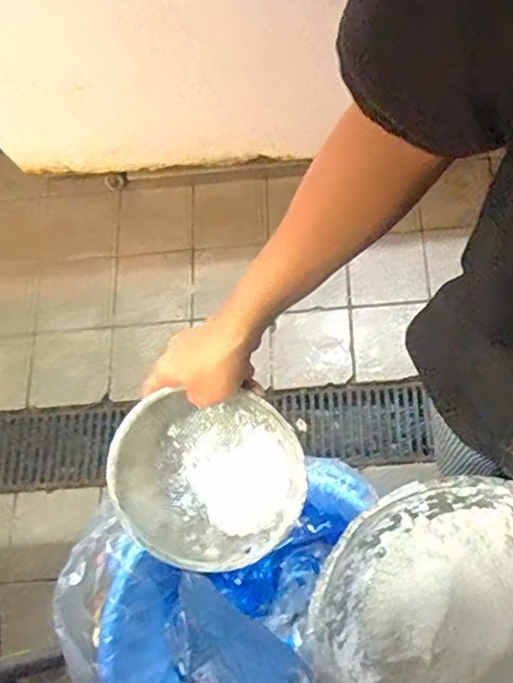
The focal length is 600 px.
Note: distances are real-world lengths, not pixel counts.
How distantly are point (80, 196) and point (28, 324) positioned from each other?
415 mm

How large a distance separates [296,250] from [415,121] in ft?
0.432

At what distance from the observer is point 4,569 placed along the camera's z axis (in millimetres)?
1445

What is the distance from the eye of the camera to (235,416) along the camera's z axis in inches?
25.86

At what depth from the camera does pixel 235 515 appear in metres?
0.657

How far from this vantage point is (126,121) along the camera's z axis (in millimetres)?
1566

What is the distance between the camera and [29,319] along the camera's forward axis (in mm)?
1717

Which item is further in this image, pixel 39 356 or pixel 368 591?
pixel 39 356

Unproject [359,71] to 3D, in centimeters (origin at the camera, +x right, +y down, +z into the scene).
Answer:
(7.4, -18.5, 41.3)

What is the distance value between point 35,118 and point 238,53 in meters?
0.529

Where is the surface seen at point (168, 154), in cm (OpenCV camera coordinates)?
(-21.8, -49.6, 168.3)

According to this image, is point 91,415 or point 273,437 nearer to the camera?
point 273,437

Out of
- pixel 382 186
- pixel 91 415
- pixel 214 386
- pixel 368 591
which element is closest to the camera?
pixel 382 186

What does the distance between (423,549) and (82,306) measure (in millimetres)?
1292

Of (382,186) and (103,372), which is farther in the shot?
(103,372)

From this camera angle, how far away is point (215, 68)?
1.470 meters

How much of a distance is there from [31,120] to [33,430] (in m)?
0.767

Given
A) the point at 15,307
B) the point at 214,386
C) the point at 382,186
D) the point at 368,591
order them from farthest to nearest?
the point at 15,307 > the point at 368,591 > the point at 214,386 > the point at 382,186

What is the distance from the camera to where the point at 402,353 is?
4.894 feet

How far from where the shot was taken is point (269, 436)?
0.647 meters

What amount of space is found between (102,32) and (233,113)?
1.142 ft

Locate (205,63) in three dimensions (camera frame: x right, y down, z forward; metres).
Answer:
(-0.104, -0.640, 1.453)

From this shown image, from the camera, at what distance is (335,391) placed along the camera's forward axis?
1.487m
